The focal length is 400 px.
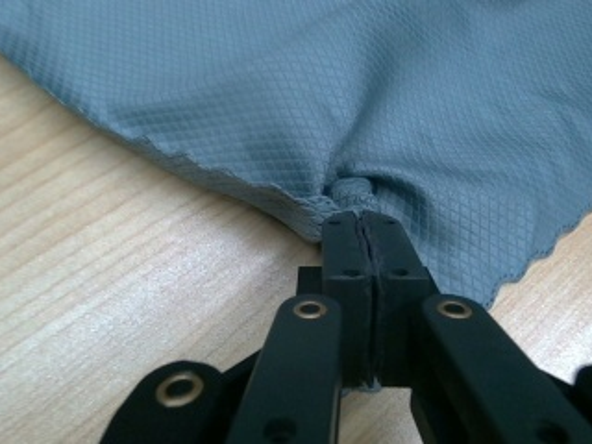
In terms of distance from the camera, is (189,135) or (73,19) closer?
(189,135)

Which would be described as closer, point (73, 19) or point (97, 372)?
point (97, 372)

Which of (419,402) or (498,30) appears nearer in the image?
(419,402)

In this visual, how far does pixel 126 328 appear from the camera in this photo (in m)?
0.11

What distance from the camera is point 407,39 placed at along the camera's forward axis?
0.466 feet

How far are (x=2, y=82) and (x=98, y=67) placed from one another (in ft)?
0.13

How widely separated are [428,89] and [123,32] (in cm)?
11.5

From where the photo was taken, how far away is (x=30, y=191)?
5.22 inches

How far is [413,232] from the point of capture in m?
0.11

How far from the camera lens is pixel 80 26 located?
0.499 ft

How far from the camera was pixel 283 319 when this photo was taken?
0.225 feet

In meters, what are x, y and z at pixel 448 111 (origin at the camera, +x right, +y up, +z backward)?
(0.052, 0.037, -0.132)

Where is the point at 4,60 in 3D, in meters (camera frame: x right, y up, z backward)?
(-0.109, 0.061, -0.156)

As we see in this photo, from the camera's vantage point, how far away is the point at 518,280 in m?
0.11

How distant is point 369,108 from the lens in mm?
128

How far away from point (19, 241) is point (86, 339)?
1.53 inches

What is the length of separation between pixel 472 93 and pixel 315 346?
117mm
